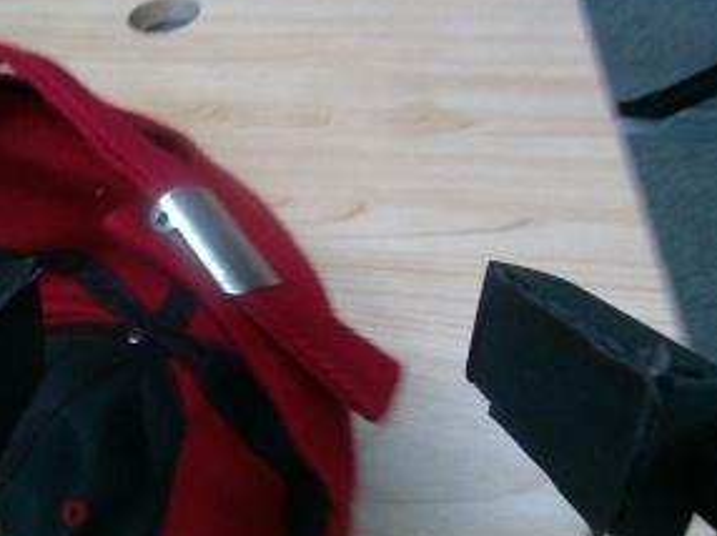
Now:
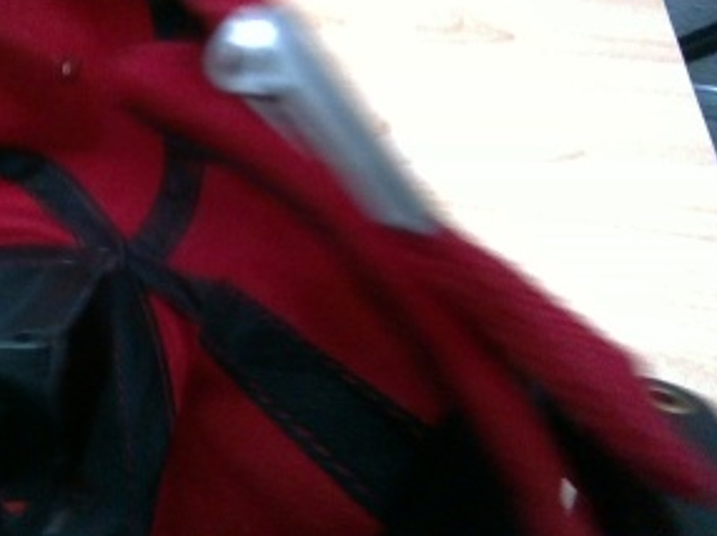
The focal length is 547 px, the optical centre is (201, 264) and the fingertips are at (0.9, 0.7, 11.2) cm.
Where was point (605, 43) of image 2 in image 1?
[550, 124]
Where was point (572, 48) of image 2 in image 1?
[521, 130]
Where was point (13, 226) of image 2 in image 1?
[68, 309]
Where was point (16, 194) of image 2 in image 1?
[68, 285]
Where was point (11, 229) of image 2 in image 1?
[66, 311]
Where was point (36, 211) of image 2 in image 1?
[84, 297]
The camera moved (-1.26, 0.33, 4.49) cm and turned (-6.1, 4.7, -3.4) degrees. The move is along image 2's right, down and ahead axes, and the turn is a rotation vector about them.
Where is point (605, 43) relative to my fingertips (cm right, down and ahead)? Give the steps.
Match in image 1: (550, 124)
Lens distortion: small
Without the rotation = (550, 124) rotated by (6.1, -4.7, 3.4) degrees = (508, 88)
Parallax in x = 508 - 605 = -97 px
Pixels from centre = 508 - 201 = 307 px
Depth = (focal length * move right - pixels from centre * move ahead) / parallax = (547 * (-1.26) - 307 * 4.49) / (-97) = (-689.22 - 1378.43) / (-97) = -2067.65 / (-97) = 21.3 cm
Right of the camera ≈ 15.9 cm
Down from the camera ≈ -8.7 cm
Offset = (right, down, depth) - fingertips = (15.9, -8.7, 21.3) - (0.9, 0.7, 11.2) = (15.0, -9.4, 10.1) cm
Is that point where the fingertips would close? no
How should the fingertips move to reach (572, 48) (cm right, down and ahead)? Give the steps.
Match in image 1: (521, 130)
Lens distortion: small
Without the rotation = (521, 130) rotated by (6.1, -4.7, 3.4) degrees = (481, 92)
Parallax in x = 481 - 572 = -91 px
Pixels from centre = 481 - 201 = 280 px
Depth = (focal length * move right - pixels from centre * move ahead) / parallax = (547 * (-1.26) - 280 * 4.49) / (-91) = (-689.22 - 1257.2) / (-91) = -1946.42 / (-91) = 21.4 cm
Right of the camera ≈ 14.7 cm
Down from the camera ≈ -8.6 cm
Offset = (right, down, depth) - fingertips = (14.7, -8.6, 21.4) - (0.9, 0.7, 11.2) = (13.8, -9.3, 10.2) cm
Is that point where the fingertips would close? no
